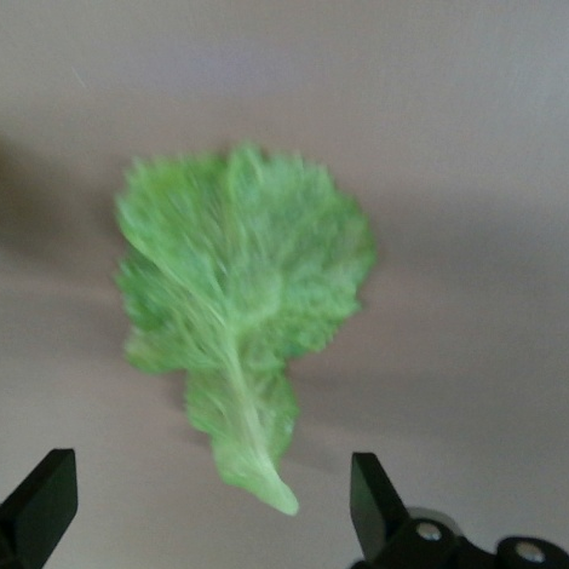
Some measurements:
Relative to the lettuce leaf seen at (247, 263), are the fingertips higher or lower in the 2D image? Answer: lower
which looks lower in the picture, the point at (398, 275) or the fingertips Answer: the fingertips
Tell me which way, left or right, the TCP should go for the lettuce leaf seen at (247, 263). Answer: right
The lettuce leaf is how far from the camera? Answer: 207 millimetres
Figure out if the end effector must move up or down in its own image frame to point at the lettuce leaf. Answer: up
